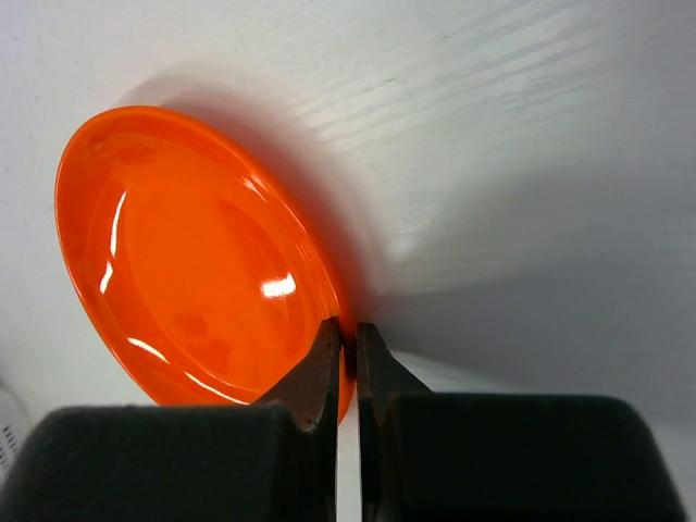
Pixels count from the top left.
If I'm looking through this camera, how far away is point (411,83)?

roughly 4.4 inches

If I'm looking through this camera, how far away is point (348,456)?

roughly 7.5 inches

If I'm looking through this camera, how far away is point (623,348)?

roughly 4.4 inches

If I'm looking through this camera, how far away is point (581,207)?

roughly 4.0 inches

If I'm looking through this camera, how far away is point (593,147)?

roughly 3.8 inches

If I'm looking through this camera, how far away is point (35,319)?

roughly 12.9 inches

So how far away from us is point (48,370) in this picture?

roughly 14.3 inches

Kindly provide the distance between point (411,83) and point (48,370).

roughly 15.8 inches

